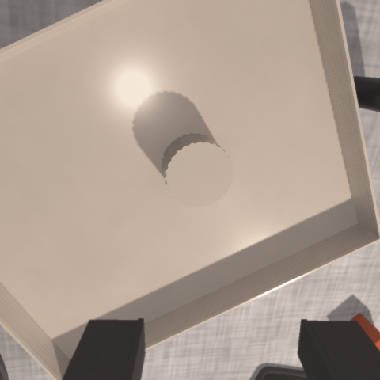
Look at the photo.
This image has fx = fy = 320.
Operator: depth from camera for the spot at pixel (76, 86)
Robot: around 0.204 m
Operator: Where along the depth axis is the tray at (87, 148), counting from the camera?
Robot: around 0.220 m
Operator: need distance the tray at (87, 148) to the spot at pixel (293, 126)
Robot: around 0.153 m
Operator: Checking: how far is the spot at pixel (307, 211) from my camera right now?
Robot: around 0.274 m
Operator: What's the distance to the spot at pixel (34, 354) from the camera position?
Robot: around 0.246 m
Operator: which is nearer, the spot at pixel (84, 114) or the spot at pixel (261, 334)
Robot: the spot at pixel (84, 114)
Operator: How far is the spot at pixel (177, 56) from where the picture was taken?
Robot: around 0.209 m
